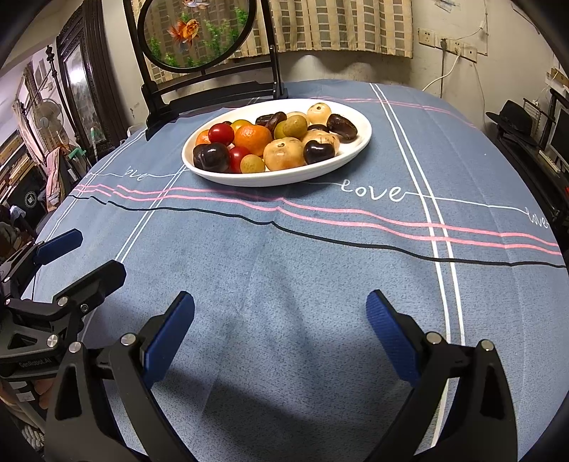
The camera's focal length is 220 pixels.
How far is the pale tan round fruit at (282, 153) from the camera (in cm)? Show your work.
Actual size ≈ 4.0 cm
Opposite edges: (263, 157), (302, 150)
Apparent size = √((302 − 263)² + (157 − 150)²) = 40 px
Depth = focal length × actual size ÷ apparent size = 220 × 4.0 ÷ 40 = 22.0 cm
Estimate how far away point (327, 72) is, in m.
0.831
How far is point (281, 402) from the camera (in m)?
0.097
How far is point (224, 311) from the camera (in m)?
0.143
